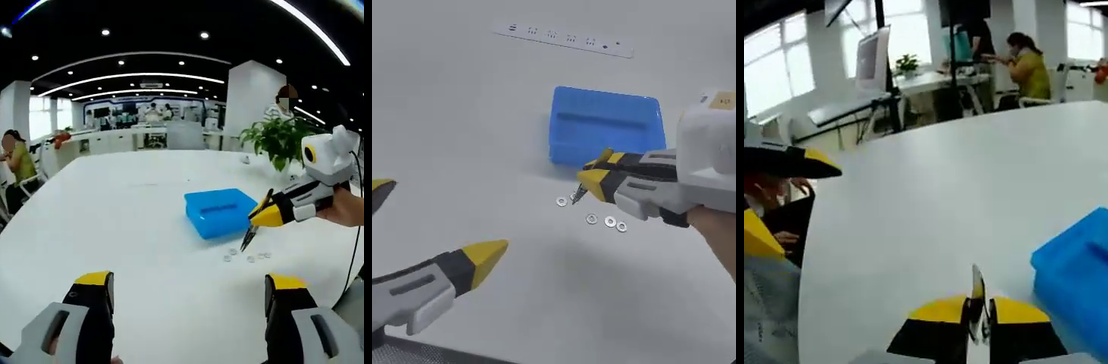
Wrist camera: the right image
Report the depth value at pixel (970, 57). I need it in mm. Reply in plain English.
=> Pixel (970, 57) lies at roughly 1551 mm from the camera.
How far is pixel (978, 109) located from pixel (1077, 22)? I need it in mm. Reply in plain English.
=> The distance from pixel (978, 109) to pixel (1077, 22) is 4205 mm.
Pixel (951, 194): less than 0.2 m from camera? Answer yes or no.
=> No
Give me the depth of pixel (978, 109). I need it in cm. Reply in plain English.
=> Pixel (978, 109) appears at a camera distance of 220.7 cm.
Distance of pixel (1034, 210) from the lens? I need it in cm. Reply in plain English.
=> Pixel (1034, 210) sits 31.5 cm from the camera.
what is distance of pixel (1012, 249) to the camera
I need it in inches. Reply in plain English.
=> Seen from the camera, pixel (1012, 249) lies at a depth of 10.3 in.
